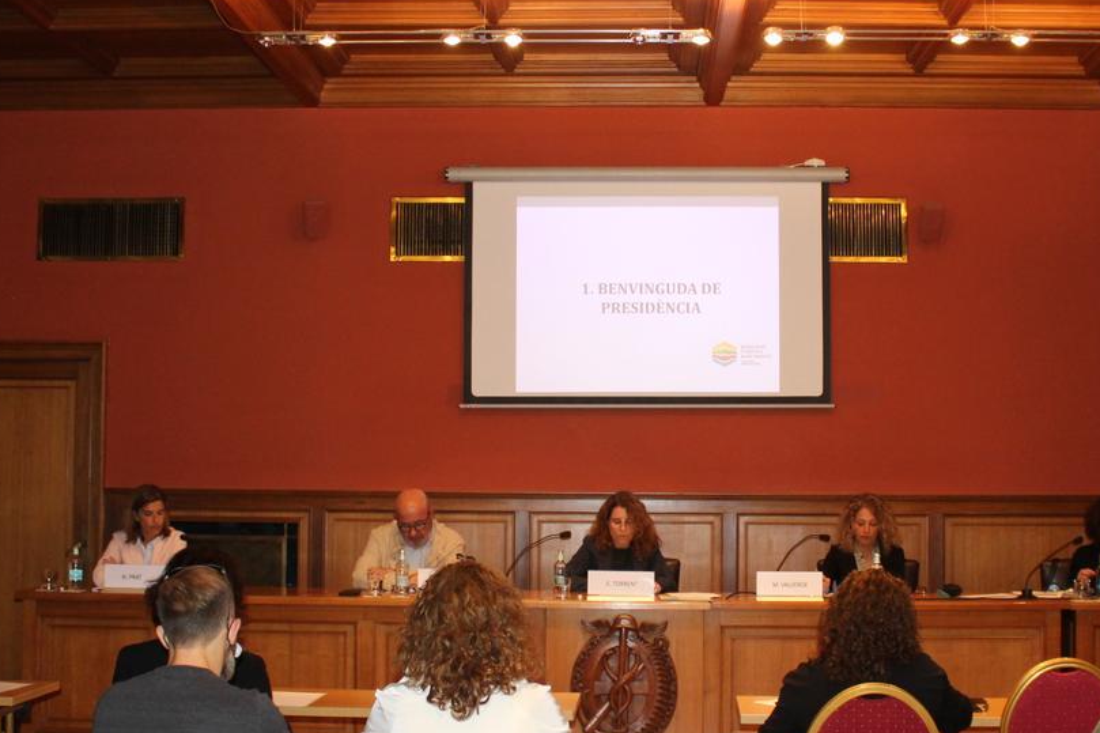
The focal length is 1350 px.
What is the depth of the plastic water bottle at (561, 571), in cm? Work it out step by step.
Edges: (559, 550), (561, 597)
Real size: about 22.1 cm
Size in pixels = sqrt((561 - 559)^2 + (597 - 550)^2) = 47 px
Distance = focal length * real size / size in pixels = 1350 * 22.1 / 47 = 634.8 cm
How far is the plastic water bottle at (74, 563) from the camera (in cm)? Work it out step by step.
Edges: (76, 542), (75, 590)
Real size: about 22.6 cm
Size in pixels = sqrt((76 - 75)^2 + (590 - 542)^2) = 48 px
Distance = focal length * real size / size in pixels = 1350 * 22.6 / 48 = 635.6 cm
